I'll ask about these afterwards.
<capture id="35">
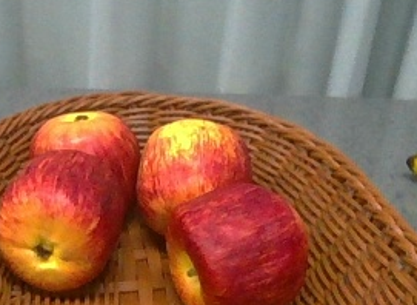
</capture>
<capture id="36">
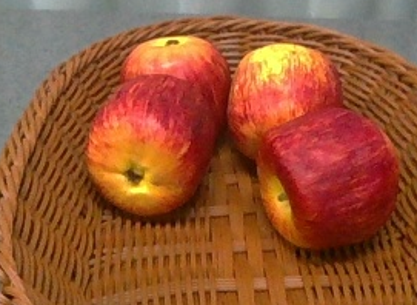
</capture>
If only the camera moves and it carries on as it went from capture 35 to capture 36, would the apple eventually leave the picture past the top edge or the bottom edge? The top edge
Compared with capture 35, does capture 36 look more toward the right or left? Left
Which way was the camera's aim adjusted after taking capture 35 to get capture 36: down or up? Down
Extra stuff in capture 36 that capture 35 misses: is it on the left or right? Left
